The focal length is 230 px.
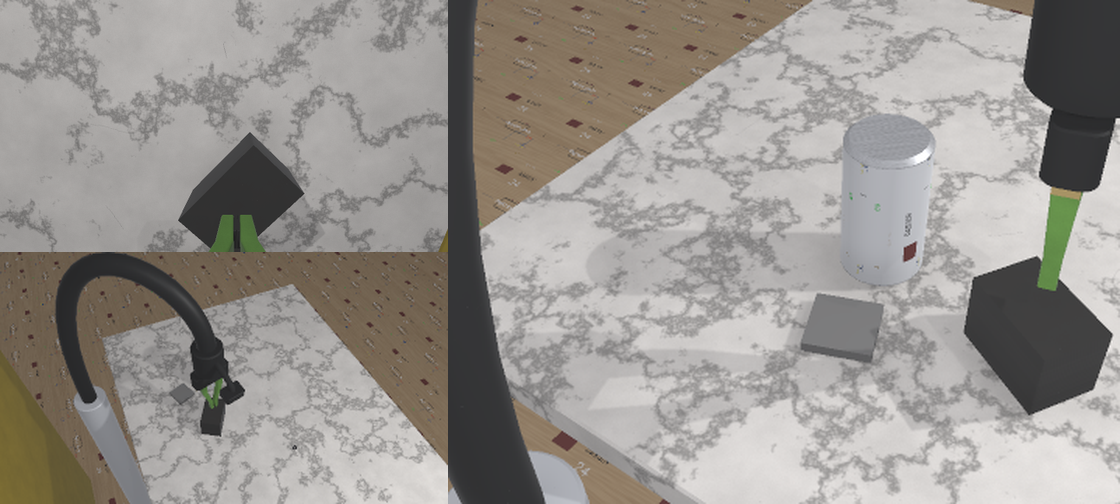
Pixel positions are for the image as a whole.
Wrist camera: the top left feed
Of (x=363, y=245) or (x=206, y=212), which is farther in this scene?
(x=363, y=245)

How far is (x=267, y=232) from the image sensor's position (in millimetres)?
230

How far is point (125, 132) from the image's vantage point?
22.6 cm

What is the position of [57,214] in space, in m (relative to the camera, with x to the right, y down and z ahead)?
(-0.173, 0.093, 0.243)

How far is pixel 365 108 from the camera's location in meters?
0.207

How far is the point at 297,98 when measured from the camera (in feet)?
0.688

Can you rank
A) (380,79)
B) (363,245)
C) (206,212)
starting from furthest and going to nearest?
(363,245) → (380,79) → (206,212)

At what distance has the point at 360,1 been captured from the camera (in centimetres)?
19.5

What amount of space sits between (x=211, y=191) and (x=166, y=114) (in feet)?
0.301

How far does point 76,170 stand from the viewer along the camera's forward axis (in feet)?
0.771

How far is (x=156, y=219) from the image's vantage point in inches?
9.31

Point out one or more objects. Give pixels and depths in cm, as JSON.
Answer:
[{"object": "block", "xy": [241, 191], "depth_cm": 16.6}]

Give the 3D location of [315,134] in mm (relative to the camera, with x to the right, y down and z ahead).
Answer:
(88, 9, 213)

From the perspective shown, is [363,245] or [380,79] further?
[363,245]

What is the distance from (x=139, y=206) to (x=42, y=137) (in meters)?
0.116

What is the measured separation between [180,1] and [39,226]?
269mm

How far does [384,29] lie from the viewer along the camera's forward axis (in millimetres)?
196

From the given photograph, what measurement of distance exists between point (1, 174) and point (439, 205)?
443 millimetres
